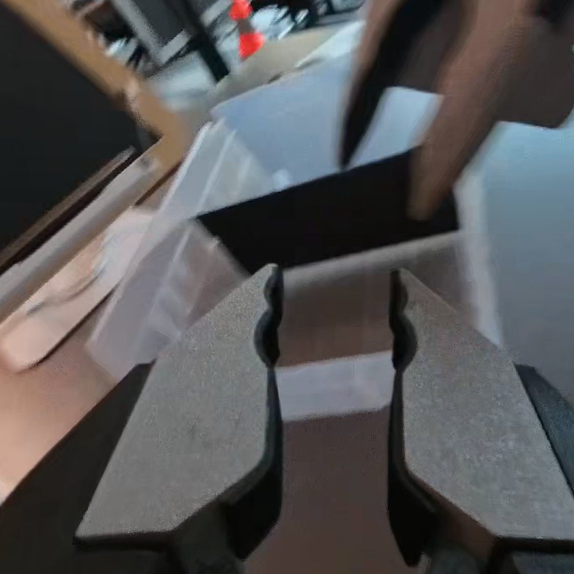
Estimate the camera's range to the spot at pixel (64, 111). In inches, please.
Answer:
17.9 inches
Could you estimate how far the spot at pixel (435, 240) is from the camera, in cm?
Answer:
33.9 centimetres
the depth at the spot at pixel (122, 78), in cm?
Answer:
48.7 centimetres
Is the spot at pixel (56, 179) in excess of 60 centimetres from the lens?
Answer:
nope
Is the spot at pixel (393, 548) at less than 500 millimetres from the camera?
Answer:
yep
